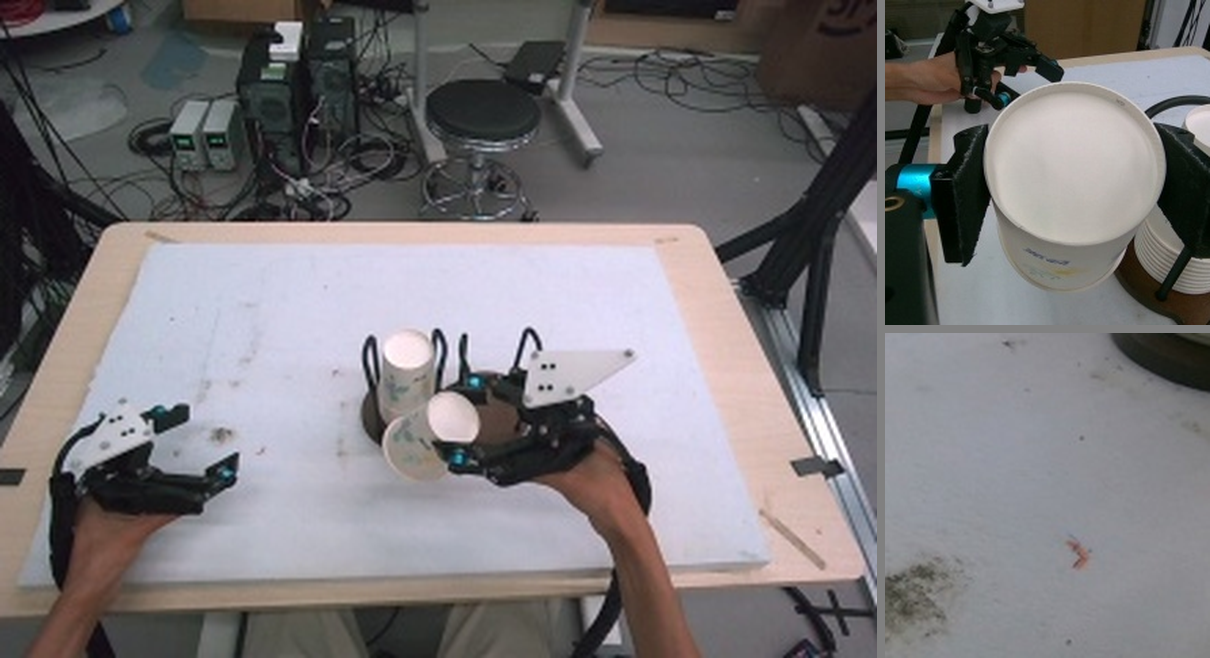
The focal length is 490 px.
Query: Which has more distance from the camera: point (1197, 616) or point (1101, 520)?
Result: It's point (1101, 520).
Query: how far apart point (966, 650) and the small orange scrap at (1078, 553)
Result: roughly 0.048 metres
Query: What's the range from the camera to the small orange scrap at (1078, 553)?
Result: Roughly 0.158 metres from the viewpoint.
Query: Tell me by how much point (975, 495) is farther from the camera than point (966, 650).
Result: It's 0.042 metres deeper.
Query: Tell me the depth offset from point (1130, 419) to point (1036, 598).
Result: Around -0.073 metres, I think.
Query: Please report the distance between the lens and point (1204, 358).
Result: Around 0.242 metres.
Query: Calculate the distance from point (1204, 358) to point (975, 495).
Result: Roughly 0.140 metres in a straight line.
